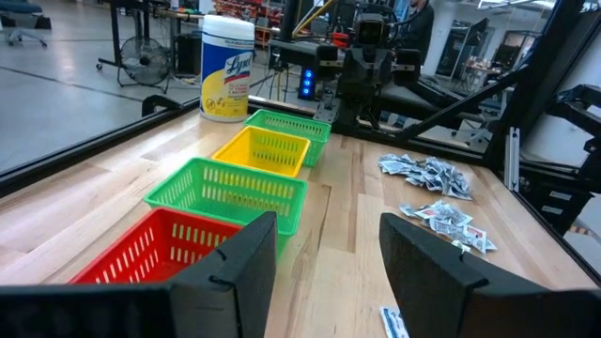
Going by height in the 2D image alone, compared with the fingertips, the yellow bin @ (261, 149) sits higher.
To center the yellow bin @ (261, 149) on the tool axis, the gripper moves 8.0 centimetres to the left and 8.2 centimetres down.
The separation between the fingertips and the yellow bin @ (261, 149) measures 40.2 centimetres.
